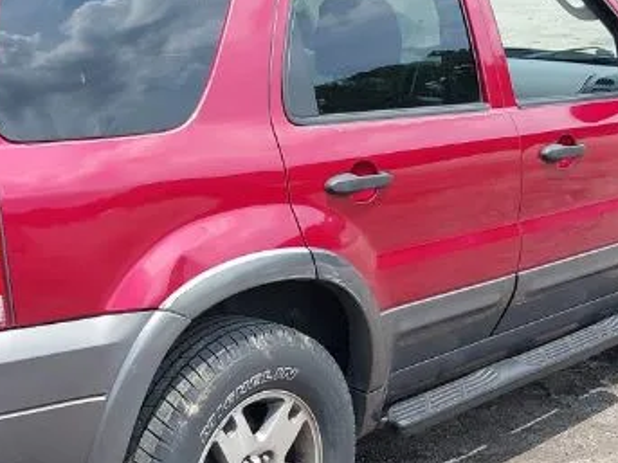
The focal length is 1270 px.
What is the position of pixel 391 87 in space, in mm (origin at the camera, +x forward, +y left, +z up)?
(3812, -245, 427)

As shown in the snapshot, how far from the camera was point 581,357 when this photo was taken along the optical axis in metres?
4.53

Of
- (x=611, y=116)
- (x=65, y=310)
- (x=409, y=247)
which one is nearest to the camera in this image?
(x=65, y=310)

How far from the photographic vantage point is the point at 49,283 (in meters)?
2.84

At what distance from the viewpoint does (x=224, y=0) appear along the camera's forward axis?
3347mm

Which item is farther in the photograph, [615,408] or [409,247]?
[615,408]

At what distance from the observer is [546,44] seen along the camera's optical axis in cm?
497

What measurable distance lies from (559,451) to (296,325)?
1.52 m

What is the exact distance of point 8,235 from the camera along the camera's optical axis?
2.77 meters

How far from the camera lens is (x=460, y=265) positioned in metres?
3.96

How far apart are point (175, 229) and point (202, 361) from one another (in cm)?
34

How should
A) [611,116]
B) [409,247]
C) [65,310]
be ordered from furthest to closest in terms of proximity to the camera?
[611,116] > [409,247] > [65,310]

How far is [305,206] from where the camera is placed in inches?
134

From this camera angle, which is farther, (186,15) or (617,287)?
(617,287)

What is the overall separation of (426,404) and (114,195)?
4.71 feet

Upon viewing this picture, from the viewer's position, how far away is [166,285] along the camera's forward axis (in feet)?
9.98

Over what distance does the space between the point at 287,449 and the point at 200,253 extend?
2.22ft

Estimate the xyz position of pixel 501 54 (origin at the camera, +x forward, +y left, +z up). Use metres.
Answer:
(4.18, -0.62, 0.57)

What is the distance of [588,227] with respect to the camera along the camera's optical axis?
4521mm

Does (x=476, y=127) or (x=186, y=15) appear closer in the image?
(x=186, y=15)

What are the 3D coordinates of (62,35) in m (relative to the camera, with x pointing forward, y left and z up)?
(2.98, 0.58, 0.46)

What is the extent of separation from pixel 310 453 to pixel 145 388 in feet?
2.38

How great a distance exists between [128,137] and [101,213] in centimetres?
21
